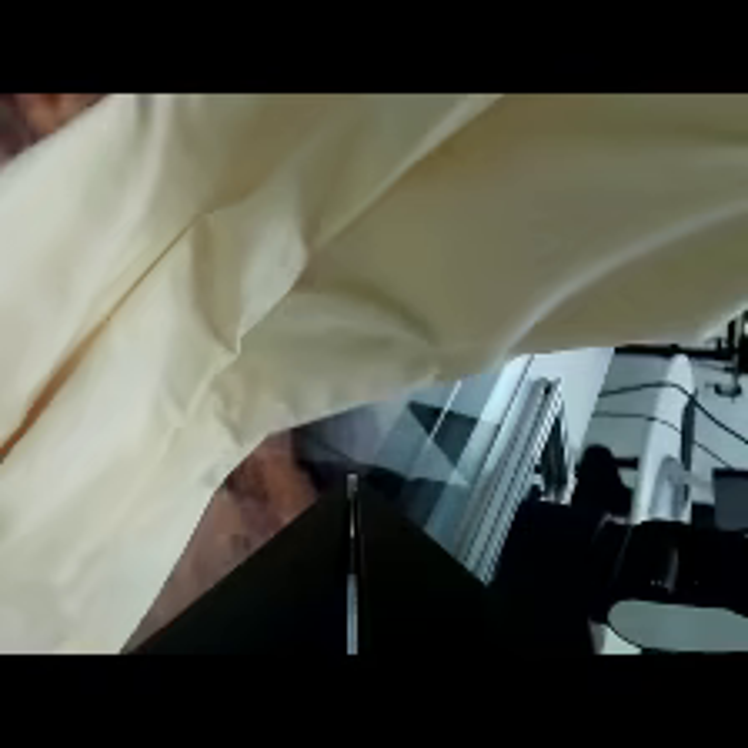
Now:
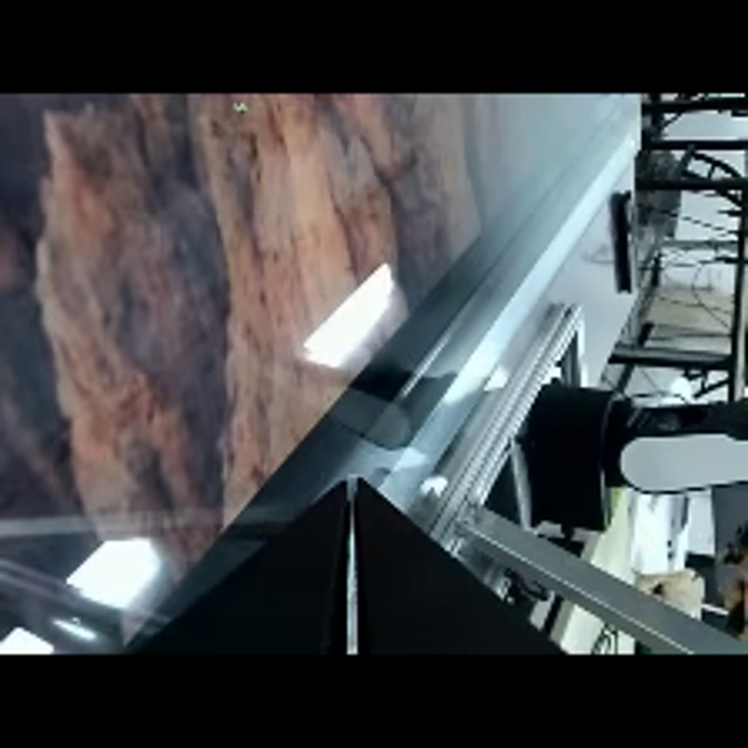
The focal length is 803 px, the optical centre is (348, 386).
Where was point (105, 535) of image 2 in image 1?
out of view
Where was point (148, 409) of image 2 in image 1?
out of view
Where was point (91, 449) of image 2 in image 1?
out of view
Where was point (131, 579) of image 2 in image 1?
out of view
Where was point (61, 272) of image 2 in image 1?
out of view
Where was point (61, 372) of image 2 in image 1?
out of view
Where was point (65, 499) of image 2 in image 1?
out of view
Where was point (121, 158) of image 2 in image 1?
out of view
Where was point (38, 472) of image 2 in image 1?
out of view
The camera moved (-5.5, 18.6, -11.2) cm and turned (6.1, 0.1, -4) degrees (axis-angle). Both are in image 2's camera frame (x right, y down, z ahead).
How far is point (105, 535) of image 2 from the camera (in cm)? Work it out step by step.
In image 1: out of view, so can't triangulate
Depth ≈ 34.8 cm
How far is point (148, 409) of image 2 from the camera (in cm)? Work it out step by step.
In image 1: out of view, so can't triangulate
Depth ≈ 36.3 cm
